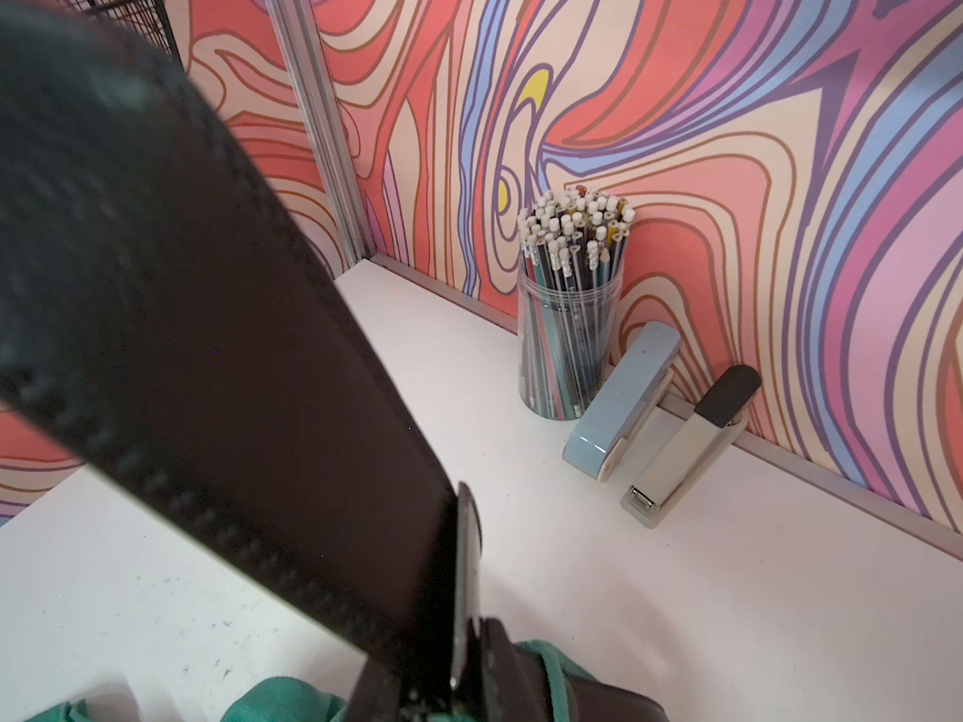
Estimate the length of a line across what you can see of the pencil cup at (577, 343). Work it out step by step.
True size ≈ 7.5 cm
Opposite edges: (522, 343), (607, 343)
Size in the image = 607 − 522 = 85 px
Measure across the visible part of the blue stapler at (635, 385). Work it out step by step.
True size ≈ 15.4 cm
Opposite edges: (579, 469), (674, 329)
Size in the image = √((674 − 579)² + (469 − 329)²) = 169 px
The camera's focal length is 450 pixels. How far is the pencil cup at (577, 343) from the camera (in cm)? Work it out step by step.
Depth = focal length × true size / size in the image = 450 × 7.5 / 85 = 39.7 cm
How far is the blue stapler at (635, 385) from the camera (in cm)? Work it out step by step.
Depth = focal length × true size / size in the image = 450 × 15.4 / 169 = 41.0 cm
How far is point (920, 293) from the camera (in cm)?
30.2
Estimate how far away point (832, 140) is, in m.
0.291
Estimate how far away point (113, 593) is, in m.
0.400
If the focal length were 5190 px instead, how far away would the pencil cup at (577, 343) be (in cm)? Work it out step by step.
Depth = focal length × true size / size in the image = 5190 × 7.5 / 85 = 457.9 cm
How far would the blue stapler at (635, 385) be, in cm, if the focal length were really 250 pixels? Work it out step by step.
Depth = focal length × true size / size in the image = 250 × 15.4 / 169 = 22.8 cm
